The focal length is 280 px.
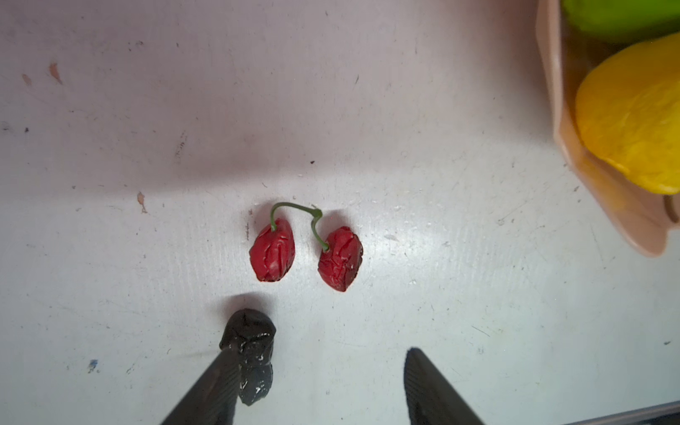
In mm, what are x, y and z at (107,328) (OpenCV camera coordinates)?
(-140, 65, 159)

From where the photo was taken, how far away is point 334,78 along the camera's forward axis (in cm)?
14.4

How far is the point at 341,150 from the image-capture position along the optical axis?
15.6cm

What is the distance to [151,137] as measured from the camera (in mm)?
133

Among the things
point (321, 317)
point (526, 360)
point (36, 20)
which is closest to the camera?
point (36, 20)

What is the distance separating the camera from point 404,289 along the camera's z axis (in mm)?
196

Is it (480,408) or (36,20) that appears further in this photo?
(480,408)

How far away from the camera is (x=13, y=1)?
10.6 cm

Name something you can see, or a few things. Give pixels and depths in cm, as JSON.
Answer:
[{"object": "black berries", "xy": [250, 351], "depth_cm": 15.7}]

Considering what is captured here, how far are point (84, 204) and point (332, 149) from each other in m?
0.133

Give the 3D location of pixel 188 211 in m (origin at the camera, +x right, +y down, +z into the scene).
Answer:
(-0.084, 0.000, 0.148)

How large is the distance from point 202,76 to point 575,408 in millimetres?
397

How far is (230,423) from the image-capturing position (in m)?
0.087

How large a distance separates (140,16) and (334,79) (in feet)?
0.302

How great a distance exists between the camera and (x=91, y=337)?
0.159 metres

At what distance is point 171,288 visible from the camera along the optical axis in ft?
0.525

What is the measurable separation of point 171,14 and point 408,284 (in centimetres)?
19.3

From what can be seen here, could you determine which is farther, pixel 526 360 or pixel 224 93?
pixel 526 360
